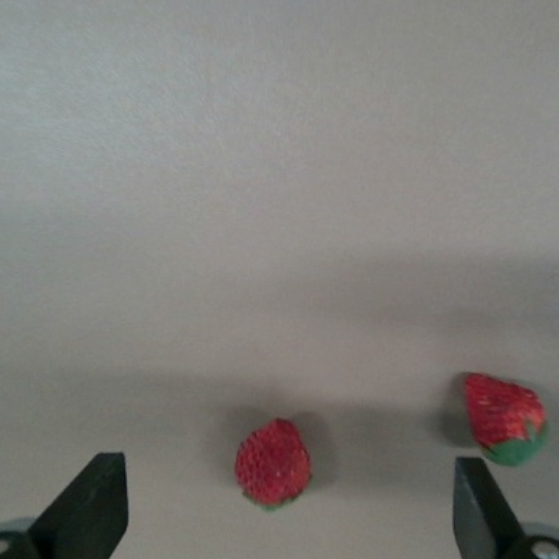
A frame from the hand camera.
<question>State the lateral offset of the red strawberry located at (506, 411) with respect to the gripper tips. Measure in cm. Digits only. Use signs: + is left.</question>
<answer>-8.0</answer>
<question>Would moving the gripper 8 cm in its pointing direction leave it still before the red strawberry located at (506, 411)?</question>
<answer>nope</answer>
